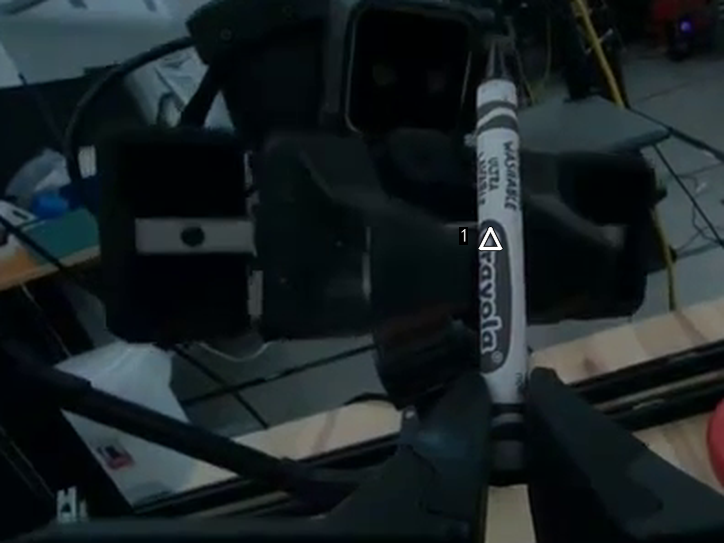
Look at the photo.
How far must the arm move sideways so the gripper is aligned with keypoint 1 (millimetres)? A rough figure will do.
left by 3 mm
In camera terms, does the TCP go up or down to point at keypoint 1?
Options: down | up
up
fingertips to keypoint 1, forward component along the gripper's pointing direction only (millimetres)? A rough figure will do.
10 mm
